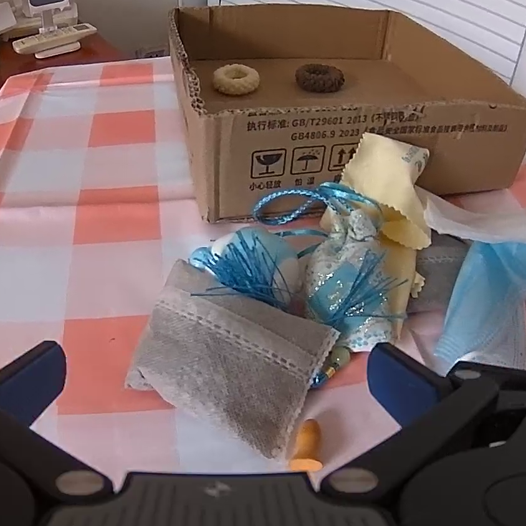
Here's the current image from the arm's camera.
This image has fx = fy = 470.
- For someone facing the camera, would it be right to tell them the grey pouch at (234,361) is on their right compared to the brown scrunchie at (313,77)? Answer in JSON.
- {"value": "yes"}
- If you cropped rows off the bottom of the photo one at a time, which of the brown scrunchie or the grey pouch would disappear first? Answer in JSON.
- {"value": "the grey pouch"}
- To bring the camera into contact with one of the grey pouch or the brown scrunchie, which needs less travel? Answer in JSON.
- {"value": "the grey pouch"}
- If someone denied that the grey pouch is farther from the camera than the brown scrunchie, would they be right or wrong? Answer in JSON.
- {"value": "right"}
- If the grey pouch were mistakenly moved to exactly where the brown scrunchie is, would it shift to the left or right? Answer in JSON.
- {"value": "right"}
